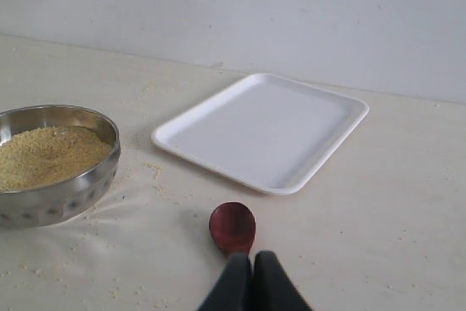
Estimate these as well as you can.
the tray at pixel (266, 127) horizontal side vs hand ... right
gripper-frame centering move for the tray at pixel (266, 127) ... right 1.9 centimeters and down 6.6 centimeters
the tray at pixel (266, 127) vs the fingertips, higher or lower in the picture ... higher
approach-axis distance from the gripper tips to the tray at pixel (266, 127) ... 42.6 centimeters
